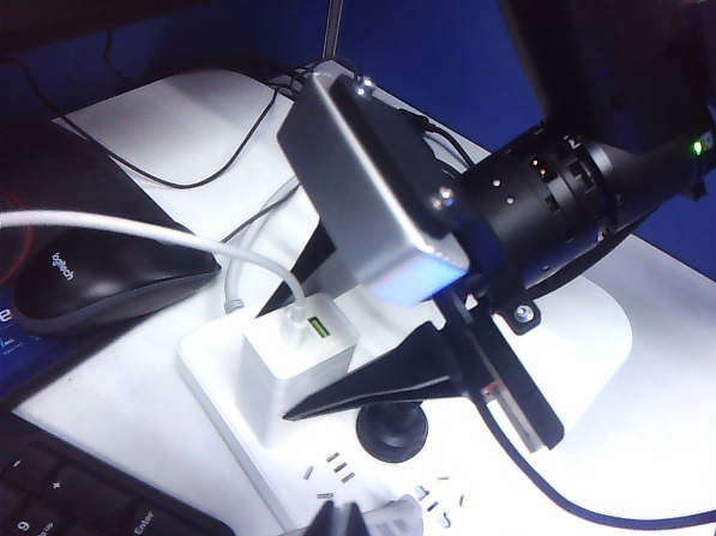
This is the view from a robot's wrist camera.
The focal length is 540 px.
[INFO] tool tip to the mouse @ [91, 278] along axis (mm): 195
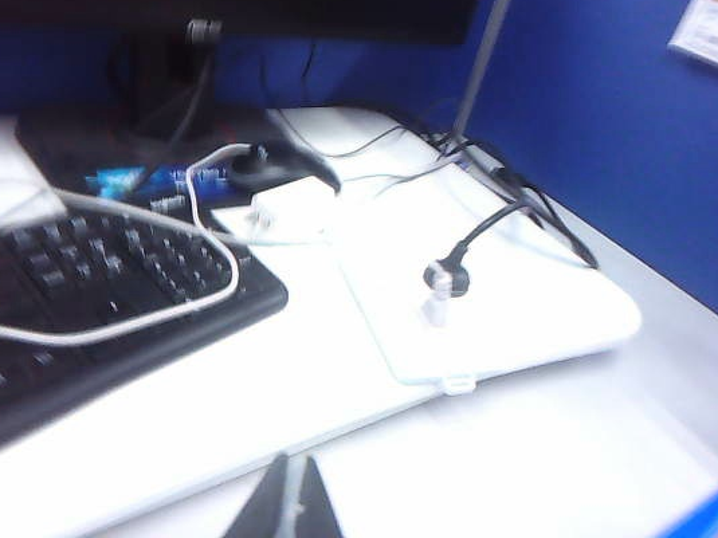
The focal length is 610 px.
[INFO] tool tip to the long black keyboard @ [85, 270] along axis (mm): 262
